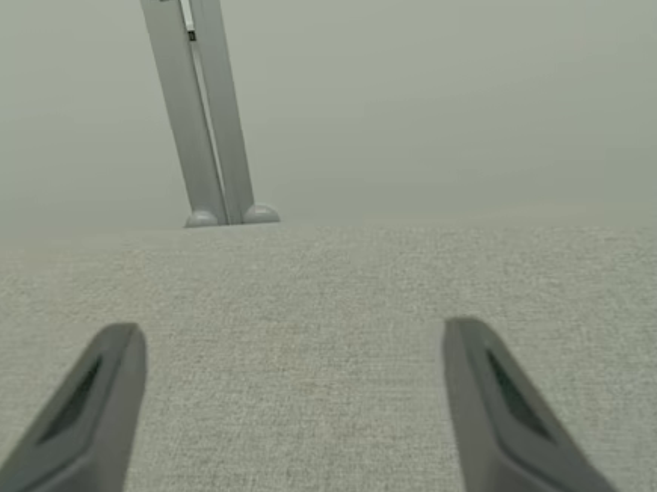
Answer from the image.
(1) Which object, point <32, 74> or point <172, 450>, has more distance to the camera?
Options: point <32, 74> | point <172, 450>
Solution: point <32, 74>
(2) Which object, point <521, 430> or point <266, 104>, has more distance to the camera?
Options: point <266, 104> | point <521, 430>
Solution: point <266, 104>
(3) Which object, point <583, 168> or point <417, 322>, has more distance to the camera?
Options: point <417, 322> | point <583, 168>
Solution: point <583, 168>
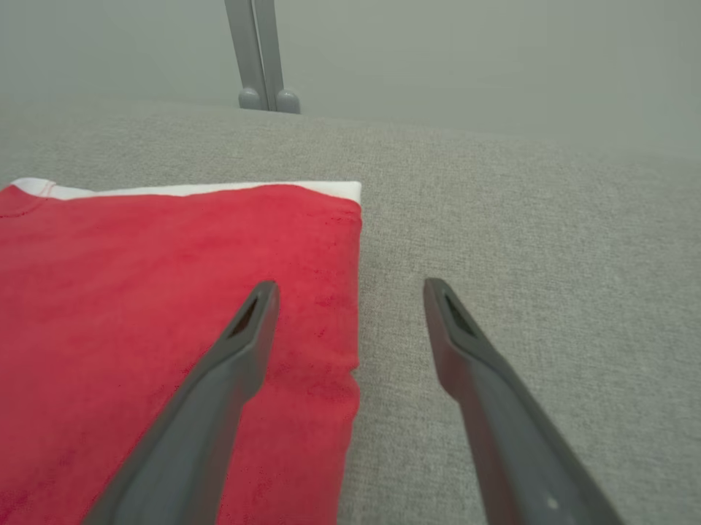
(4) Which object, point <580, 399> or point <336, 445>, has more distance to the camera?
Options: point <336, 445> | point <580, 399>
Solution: point <580, 399>
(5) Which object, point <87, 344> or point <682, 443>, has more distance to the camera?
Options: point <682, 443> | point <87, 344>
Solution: point <682, 443>
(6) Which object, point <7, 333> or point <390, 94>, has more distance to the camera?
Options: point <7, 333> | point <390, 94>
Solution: point <390, 94>
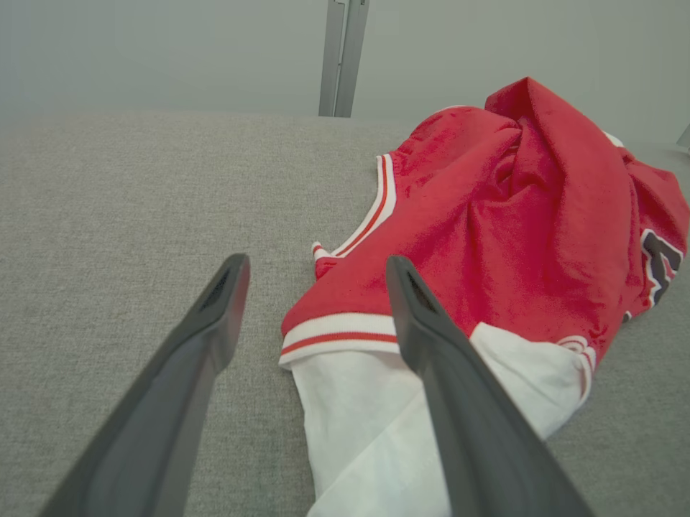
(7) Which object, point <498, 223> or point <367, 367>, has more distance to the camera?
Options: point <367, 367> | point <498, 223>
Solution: point <498, 223>
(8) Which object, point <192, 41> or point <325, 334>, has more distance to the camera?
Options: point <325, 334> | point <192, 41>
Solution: point <192, 41>
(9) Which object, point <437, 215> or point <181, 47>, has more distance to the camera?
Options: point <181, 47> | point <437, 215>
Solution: point <181, 47>
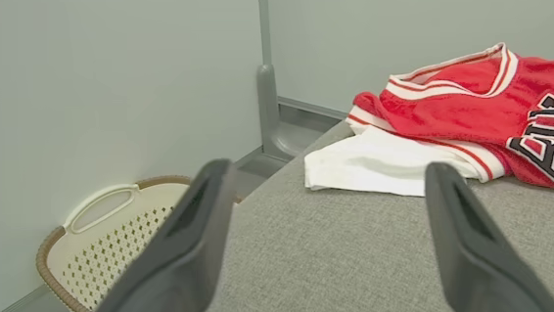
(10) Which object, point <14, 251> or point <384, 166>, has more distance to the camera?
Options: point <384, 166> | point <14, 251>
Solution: point <14, 251>
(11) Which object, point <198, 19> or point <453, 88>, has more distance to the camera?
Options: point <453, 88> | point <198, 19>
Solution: point <198, 19>
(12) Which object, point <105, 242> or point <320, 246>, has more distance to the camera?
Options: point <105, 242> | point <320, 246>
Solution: point <105, 242>
